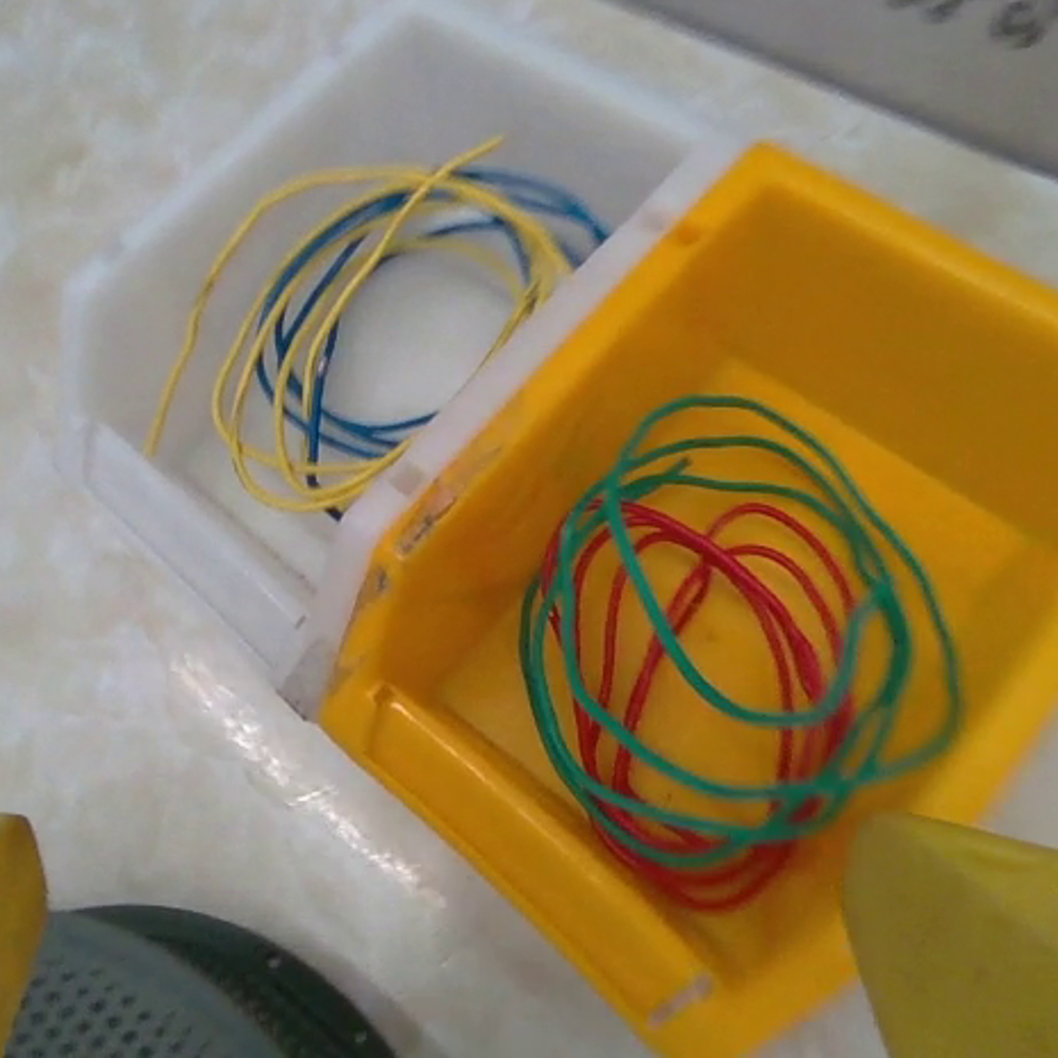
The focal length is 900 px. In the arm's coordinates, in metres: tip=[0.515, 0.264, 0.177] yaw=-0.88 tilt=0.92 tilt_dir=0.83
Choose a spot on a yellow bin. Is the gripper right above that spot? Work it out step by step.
Yellow bin: pixel (497, 797)
Where the gripper would land: (535, 911)
Gap right in the picture ≈ -0.006 m
Gap up in the picture ≈ 0.024 m
Picture right, in the arm's axes = (cos(yaw), sin(yaw)) = (cos(-0.88), sin(-0.88)) = (0.637, -0.771)
Picture up, in the arm's axes = (-sin(yaw), cos(yaw)) = (0.771, 0.637)
Move = gap right × picture right + gap up × picture up = -0.006 × (0.637, -0.771) + 0.024 × (0.771, 0.637) = (0.015, 0.020) m
New position = tip + move = (0.515, 0.264) + (0.015, 0.020) = (0.530, 0.284) m
Distance to move = √(0.015² + 0.020²) = 0.025 m
Lined up (within 0.02 m)? 0.025 ≥ 0.02, so no
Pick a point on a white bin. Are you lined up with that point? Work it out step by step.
White bin: pixel (189, 524)
Where the gripper would land: (535, 911)
Gap right in the picture ≈ -0.088 m
Gap up in the picture ≈ 0.099 m
Picture right, in the arm's axes = (cos(yaw), sin(yaw)) = (cos(-0.88), sin(-0.88)) = (0.637, -0.771)
Picture up, in the arm's axes = (-sin(yaw), cos(yaw)) = (0.771, 0.637)
Move = gap right × picture right + gap up × picture up = -0.088 × (0.637, -0.771) + 0.099 × (0.771, 0.637) = (0.020, 0.131) m
New position = tip + move = (0.515, 0.264) + (0.020, 0.131) = (0.535, 0.395) m
Distance to move = √(0.020² + 0.131²) = 0.133 m
Lined up (within 0.02 m)? 0.133 ≥ 0.02, so no
